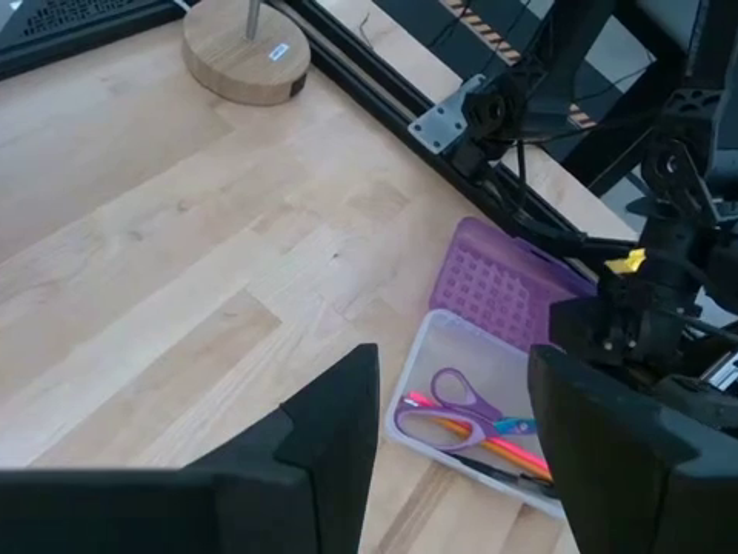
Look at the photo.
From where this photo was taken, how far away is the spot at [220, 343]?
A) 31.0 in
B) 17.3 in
B) 17.3 in
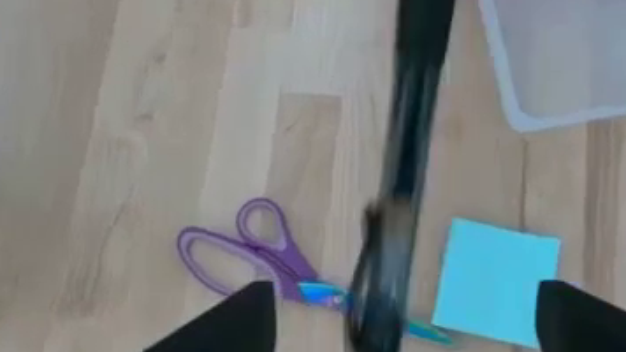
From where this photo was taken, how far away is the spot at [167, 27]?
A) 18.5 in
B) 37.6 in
A) 18.5 in
